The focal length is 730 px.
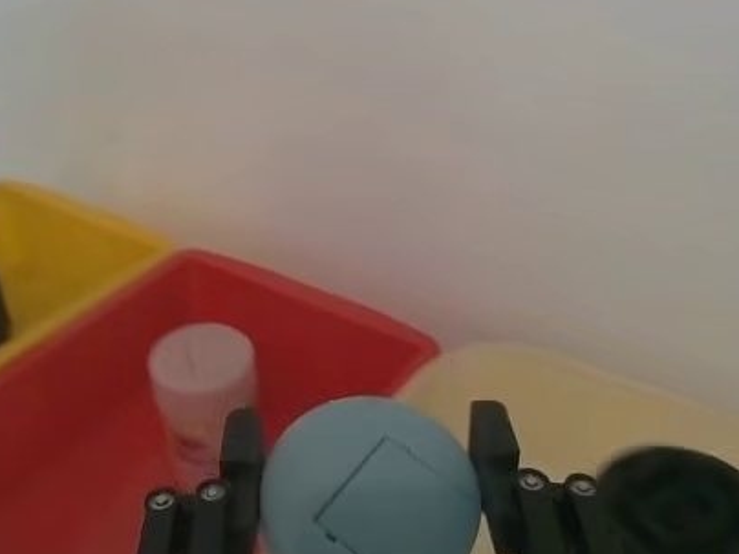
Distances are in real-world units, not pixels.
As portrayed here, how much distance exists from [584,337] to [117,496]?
0.266m

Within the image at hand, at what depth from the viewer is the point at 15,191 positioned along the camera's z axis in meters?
0.501

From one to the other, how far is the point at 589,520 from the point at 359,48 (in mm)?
310

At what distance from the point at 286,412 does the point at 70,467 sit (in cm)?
12.3

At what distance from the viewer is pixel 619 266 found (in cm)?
37.9

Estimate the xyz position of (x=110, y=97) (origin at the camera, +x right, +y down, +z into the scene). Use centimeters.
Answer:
(-18.6, -12.9, 50.9)

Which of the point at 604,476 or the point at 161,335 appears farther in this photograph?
the point at 161,335

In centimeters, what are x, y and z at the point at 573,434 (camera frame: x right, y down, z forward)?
(10.3, 8.0, 37.3)

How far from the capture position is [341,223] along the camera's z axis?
0.458 m

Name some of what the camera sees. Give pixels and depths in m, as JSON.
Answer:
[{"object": "blue-lidded jar", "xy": [366, 494], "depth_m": 0.153}]

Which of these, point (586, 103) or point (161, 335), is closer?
point (586, 103)

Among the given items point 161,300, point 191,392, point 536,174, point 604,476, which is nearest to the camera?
point 604,476

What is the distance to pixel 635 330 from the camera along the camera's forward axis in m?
0.391

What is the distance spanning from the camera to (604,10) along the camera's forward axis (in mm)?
326

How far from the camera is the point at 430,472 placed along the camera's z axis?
15.7 centimetres

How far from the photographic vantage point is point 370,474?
155 millimetres

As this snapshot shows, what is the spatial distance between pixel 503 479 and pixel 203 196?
1.293ft

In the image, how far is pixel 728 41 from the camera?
309mm
